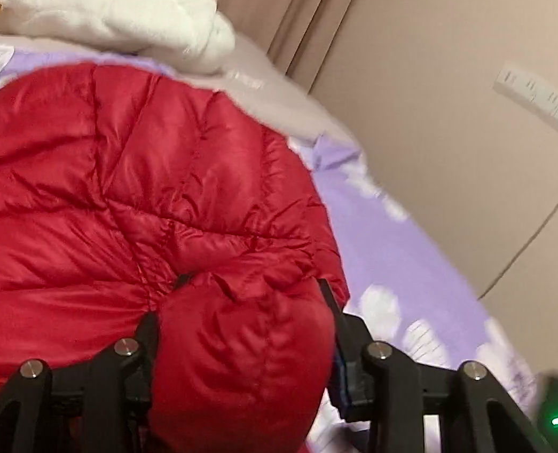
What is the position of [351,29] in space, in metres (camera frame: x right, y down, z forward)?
(0.343, -0.873, 1.278)

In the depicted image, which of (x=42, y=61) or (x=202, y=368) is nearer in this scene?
(x=202, y=368)

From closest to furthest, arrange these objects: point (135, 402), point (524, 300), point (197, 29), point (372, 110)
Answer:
1. point (135, 402)
2. point (197, 29)
3. point (524, 300)
4. point (372, 110)

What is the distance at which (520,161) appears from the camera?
0.696m

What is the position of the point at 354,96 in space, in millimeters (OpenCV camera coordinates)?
(319, -528, 1268)

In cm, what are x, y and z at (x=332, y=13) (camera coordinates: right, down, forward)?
(24.9, -90.4, 119.8)

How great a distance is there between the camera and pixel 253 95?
0.587 meters

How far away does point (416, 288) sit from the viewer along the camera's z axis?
393 millimetres

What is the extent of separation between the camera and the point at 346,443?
7.58 inches

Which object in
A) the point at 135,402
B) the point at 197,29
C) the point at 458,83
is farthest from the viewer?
the point at 458,83

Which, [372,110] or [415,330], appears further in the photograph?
[372,110]

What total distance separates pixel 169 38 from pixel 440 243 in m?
0.880

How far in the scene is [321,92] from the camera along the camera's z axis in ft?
4.769

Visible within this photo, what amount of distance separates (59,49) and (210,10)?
0.283 m

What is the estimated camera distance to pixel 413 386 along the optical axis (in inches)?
2.57

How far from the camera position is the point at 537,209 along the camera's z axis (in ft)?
2.137

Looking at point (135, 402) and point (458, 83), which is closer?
point (135, 402)

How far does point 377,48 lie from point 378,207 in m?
0.950

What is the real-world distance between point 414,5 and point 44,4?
1208mm

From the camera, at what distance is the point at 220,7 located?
1043 millimetres

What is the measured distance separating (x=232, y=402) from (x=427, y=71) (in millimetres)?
1184

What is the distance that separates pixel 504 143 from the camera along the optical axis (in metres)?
0.739

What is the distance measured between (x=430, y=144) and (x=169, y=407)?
1.078 metres
